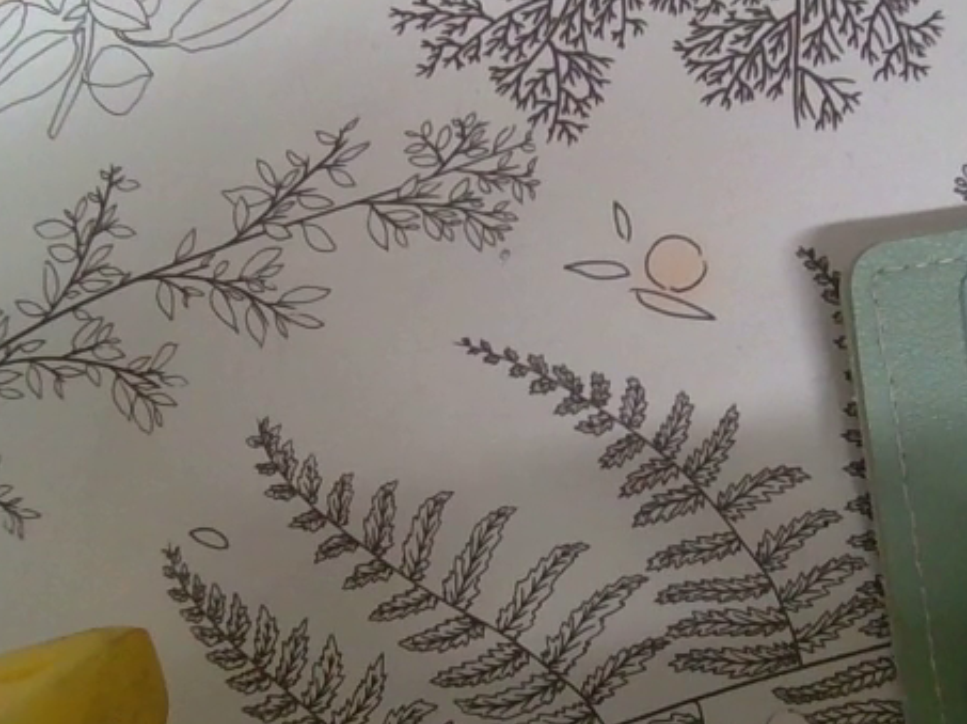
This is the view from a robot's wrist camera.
- the green card holder at (944,558) vertical offset from gripper line, end-effector frame: up: 0.3 in
- horizontal and vertical TCP correction for the sage-green card holder at (963,338): right: 1.8 in, up: 1.2 in
- the green card holder at (944,558) approach depth from fingertips: 0.3 in
- lateral correction for the green card holder at (944,558): right
